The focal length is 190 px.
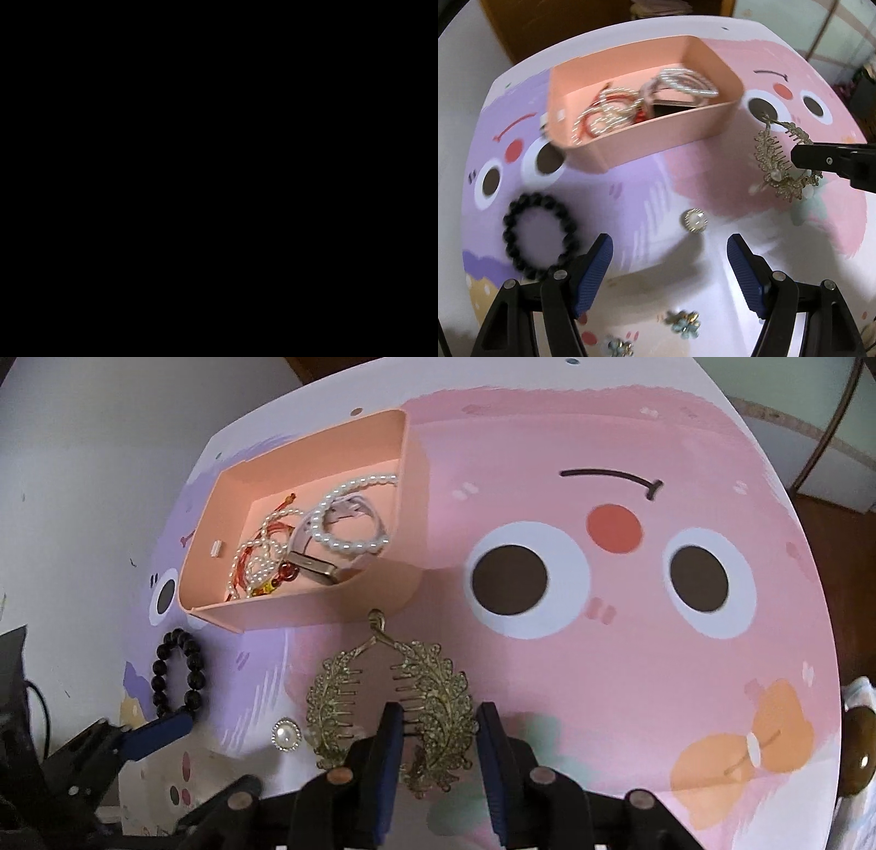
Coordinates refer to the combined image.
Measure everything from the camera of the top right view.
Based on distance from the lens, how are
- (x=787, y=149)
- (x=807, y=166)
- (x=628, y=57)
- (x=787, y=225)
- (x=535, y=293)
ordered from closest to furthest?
1. (x=535, y=293)
2. (x=807, y=166)
3. (x=787, y=225)
4. (x=787, y=149)
5. (x=628, y=57)

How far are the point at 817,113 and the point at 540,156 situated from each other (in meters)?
0.370

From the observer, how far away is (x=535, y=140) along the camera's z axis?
18.9 cm

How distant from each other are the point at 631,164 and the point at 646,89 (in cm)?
7.9

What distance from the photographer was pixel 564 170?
0.565 feet

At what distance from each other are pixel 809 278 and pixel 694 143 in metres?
0.179

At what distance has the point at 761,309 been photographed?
5.6 cm

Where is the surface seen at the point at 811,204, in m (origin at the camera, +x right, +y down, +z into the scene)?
(0.160, 0.025, 0.149)

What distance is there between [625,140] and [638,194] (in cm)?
4.7

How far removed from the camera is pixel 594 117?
0.618 feet

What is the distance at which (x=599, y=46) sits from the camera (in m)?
0.257

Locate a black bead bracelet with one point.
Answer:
(540,232)

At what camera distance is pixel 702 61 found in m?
0.194

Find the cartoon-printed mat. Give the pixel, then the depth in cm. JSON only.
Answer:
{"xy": [638, 188], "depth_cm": 16.2}

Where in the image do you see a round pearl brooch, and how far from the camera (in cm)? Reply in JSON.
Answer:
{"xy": [695, 221], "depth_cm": 15.0}

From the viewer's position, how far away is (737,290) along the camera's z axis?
0.126m

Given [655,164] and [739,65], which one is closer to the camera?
[655,164]

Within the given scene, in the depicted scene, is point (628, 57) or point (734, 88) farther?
point (628, 57)

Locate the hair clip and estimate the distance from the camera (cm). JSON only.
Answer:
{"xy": [771, 154], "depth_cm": 11.8}

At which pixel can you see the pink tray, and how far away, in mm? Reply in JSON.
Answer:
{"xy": [656, 132], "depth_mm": 145}

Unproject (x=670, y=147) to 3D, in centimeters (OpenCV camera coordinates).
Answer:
(1.2, -2.8, 17.3)

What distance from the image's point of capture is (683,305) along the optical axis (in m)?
0.125
